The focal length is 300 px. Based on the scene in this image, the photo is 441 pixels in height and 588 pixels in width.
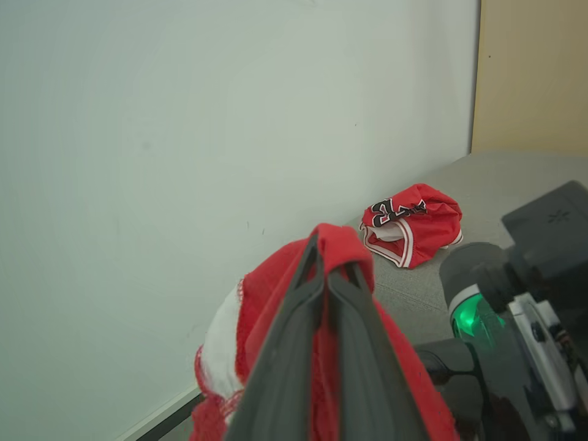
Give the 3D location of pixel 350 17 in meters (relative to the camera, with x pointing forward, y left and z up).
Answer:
(0.773, -0.151, 0.538)

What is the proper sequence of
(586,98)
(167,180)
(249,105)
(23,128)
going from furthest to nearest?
(586,98), (249,105), (167,180), (23,128)

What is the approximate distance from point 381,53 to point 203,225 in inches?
28.95

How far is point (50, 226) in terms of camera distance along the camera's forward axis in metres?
0.473

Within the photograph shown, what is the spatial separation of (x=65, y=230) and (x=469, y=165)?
1143 millimetres

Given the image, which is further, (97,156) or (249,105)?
(249,105)

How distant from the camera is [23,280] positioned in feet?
1.510

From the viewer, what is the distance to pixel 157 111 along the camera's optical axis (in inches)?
21.35

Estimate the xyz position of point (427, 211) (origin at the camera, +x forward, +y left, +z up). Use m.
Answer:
(0.496, -0.237, 0.016)

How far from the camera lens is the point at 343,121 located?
0.834m

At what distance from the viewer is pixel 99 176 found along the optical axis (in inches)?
19.85

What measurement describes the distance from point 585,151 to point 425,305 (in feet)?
4.069

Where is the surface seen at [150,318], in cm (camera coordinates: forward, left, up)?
(59.0, 27.9, -19.4)

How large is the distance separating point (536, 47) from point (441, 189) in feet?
2.661

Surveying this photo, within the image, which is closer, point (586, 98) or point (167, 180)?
point (167, 180)

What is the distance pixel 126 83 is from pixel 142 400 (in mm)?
603

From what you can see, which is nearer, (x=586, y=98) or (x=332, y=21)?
(x=332, y=21)

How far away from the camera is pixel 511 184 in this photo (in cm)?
76.3

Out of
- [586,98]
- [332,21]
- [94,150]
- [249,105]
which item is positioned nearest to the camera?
[94,150]

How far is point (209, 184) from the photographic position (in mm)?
623

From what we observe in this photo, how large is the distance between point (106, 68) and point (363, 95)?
642 millimetres

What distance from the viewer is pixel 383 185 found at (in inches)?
39.88

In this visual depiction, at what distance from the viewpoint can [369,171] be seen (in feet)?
3.118
